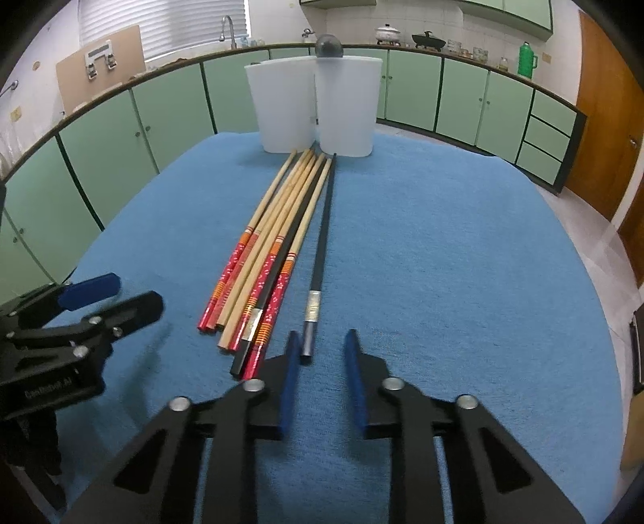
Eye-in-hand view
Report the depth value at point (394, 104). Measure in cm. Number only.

170.4

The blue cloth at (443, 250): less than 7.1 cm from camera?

No

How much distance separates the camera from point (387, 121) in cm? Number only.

187.5

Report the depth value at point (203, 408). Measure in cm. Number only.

6.6

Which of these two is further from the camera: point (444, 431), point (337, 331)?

point (337, 331)

